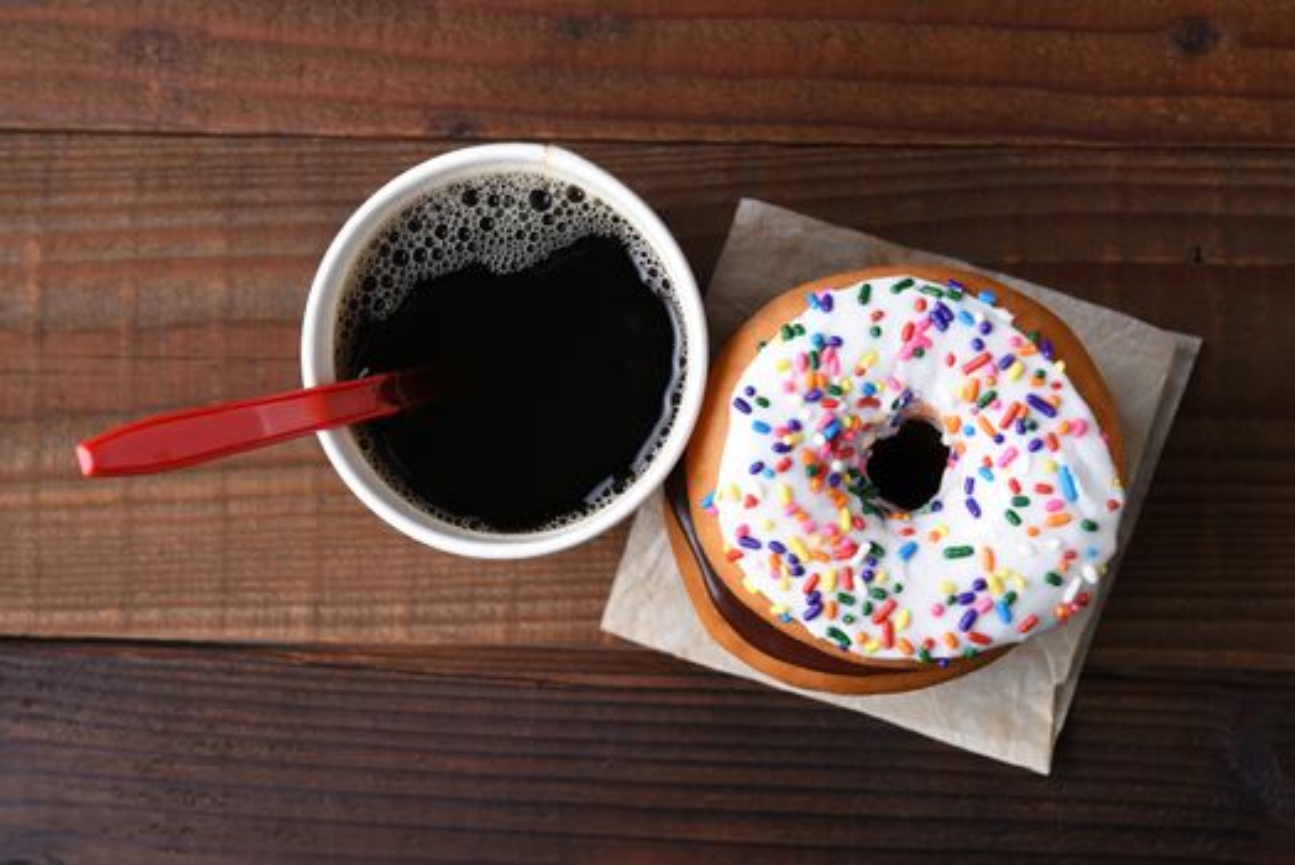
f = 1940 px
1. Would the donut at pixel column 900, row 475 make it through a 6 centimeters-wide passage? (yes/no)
No
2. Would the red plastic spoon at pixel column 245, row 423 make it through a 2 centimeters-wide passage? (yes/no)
Yes
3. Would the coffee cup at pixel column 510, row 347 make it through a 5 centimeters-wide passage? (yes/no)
No
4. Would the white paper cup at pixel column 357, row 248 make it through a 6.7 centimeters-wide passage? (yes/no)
No
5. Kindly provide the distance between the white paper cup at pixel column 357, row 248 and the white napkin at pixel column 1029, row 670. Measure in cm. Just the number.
18.7
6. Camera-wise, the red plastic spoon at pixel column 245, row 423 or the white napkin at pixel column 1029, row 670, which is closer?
red plastic spoon
